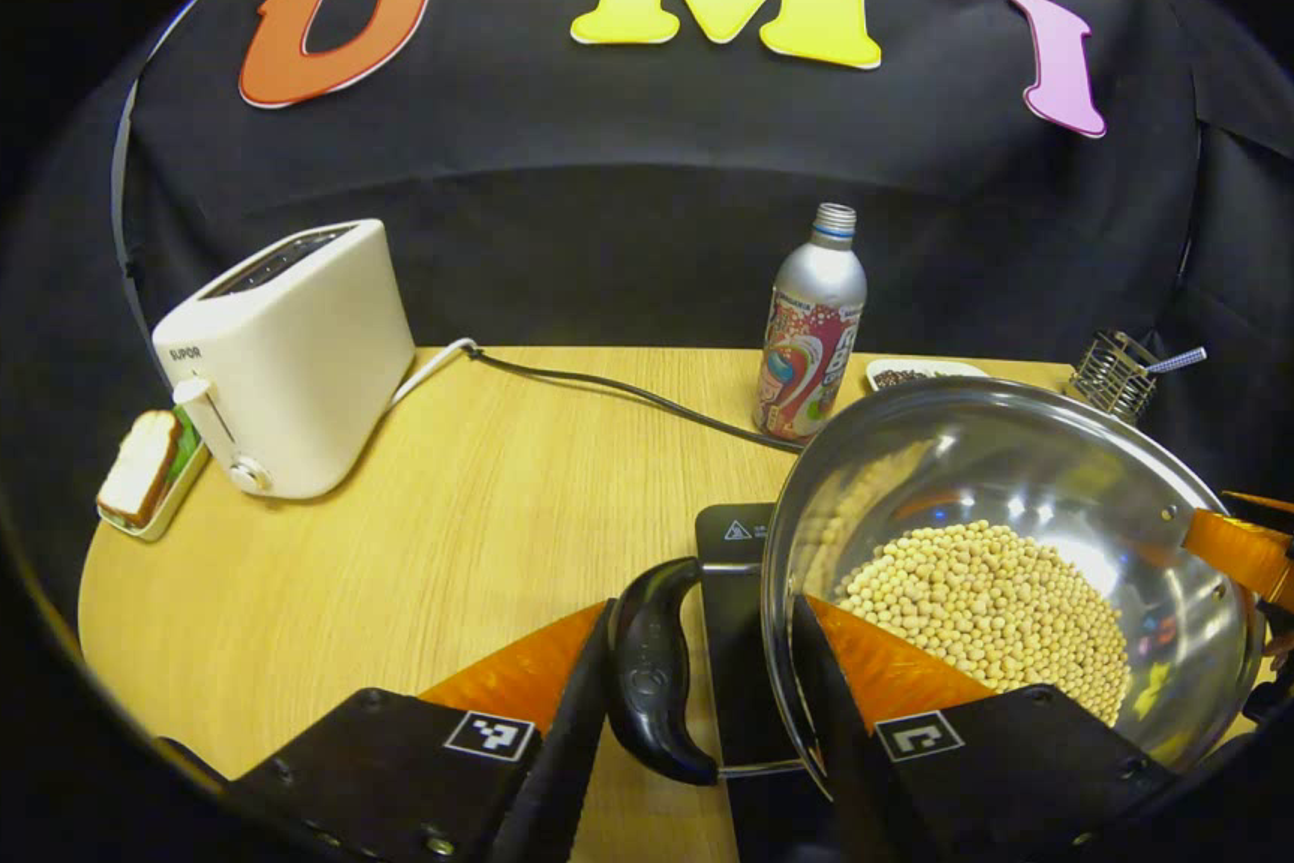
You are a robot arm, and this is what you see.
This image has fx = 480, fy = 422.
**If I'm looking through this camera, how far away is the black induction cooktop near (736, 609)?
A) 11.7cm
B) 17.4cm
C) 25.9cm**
B

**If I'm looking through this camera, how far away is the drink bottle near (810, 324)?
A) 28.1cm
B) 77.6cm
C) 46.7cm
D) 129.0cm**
A

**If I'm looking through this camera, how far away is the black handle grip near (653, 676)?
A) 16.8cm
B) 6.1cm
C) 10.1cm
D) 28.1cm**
C

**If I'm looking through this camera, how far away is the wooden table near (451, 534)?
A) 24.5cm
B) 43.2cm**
A

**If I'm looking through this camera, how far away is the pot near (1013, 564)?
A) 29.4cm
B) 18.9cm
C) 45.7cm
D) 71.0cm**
B

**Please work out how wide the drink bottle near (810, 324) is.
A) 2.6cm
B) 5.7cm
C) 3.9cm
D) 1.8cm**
B

